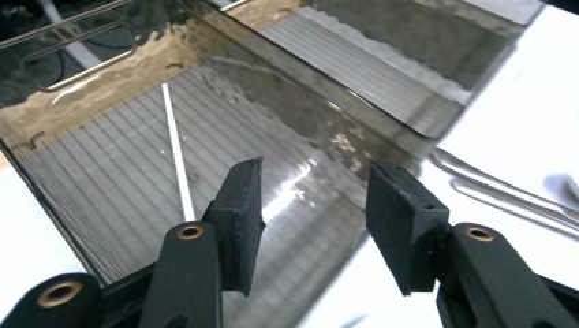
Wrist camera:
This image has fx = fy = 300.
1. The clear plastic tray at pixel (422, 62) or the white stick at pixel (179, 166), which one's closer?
the white stick
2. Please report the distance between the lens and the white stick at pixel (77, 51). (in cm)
about 24.2 cm
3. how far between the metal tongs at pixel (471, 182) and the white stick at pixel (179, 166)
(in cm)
about 24.8 cm
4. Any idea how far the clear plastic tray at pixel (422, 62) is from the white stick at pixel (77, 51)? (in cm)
about 34.7 cm
